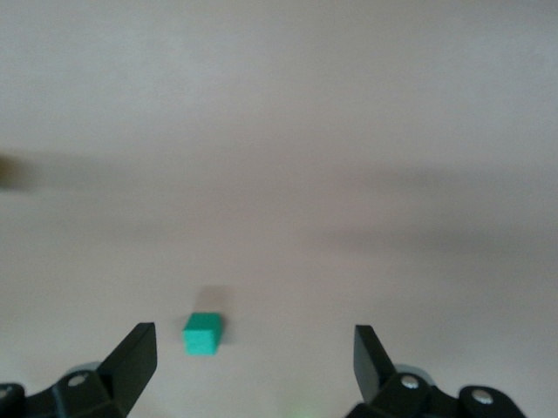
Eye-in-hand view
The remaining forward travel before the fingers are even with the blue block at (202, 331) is 35.6 cm.
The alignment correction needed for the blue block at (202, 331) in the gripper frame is 11.1 cm to the left and 17.6 cm down.
